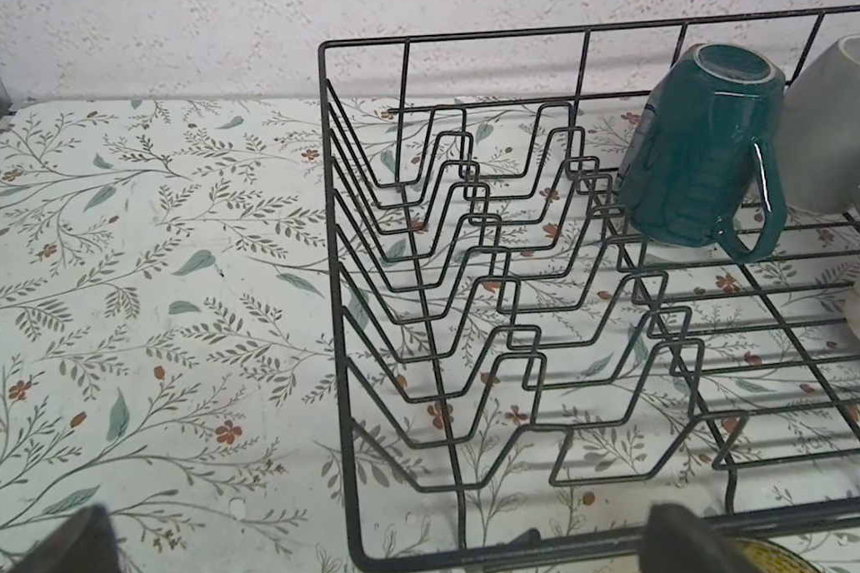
What direction, left or right, puts the gripper in line with the dark teal mug at x=697, y=154? right
How far into the scene is the dark teal mug at x=697, y=154, counting from the camera? about 352 millimetres
